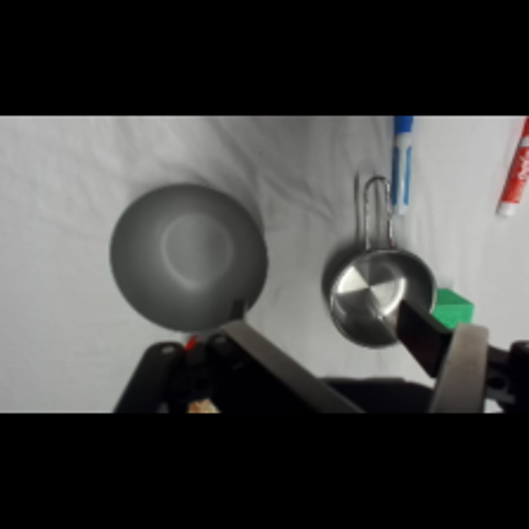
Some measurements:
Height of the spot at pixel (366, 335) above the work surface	24 mm.
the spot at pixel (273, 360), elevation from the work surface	293 mm.
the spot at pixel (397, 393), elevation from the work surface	302 mm.
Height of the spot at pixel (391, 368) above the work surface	0 mm.
